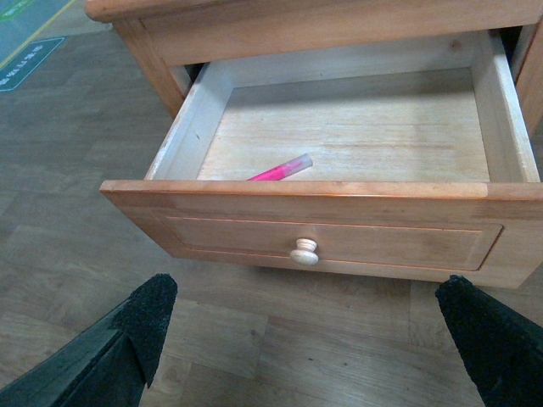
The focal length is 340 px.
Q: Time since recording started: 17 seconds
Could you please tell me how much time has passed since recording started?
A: 17 seconds
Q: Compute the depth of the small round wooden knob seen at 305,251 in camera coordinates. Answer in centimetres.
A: 29.8 centimetres.
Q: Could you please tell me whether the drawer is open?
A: Yes, the drawer is open.
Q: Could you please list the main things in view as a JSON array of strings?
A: ["wooden drawer", "round knob", "pink pen-like object", "wood-look floor", "dark gripper fingers"]
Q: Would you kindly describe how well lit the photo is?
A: The scene is lit well enough to see the main objects clearly.
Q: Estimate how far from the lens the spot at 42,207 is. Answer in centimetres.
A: 99.4 centimetres.
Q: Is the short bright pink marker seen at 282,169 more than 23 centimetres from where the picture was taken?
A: Yes.
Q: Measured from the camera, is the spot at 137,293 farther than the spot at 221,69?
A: No.
